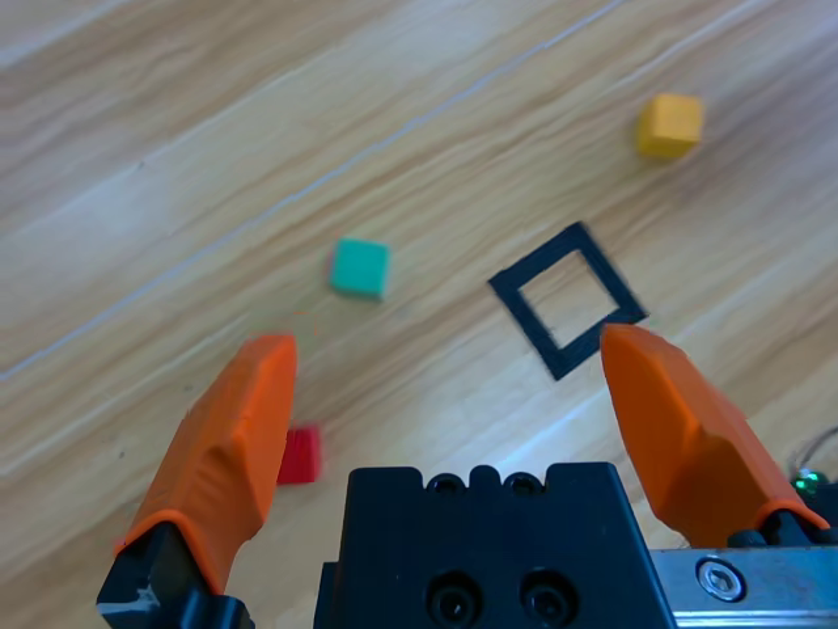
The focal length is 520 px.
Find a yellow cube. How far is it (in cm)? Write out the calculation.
Pixel: (668, 127)
Opposite edges: (665, 159), (673, 93)
Apparent size = sqrt((673 - 665)^2 + (159 - 93)^2) = 66 px
Real size ≈ 5.4 cm
Depth = focal length * real size / apparent size = 520 * 5.4 / 66 = 42.5 cm
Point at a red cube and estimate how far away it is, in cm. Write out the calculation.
Pixel: (297, 456)
Opposite edges: (299, 427), (299, 484)
Apparent size = 484 - 427 = 57 px
Real size ≈ 4.2 cm
Depth = focal length * real size / apparent size = 520 * 4.2 / 57 = 38.3 cm
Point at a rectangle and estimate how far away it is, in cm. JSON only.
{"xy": [527, 328], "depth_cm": 43.7}
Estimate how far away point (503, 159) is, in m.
0.46
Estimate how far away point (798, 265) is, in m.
0.45
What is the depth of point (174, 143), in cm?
45.0
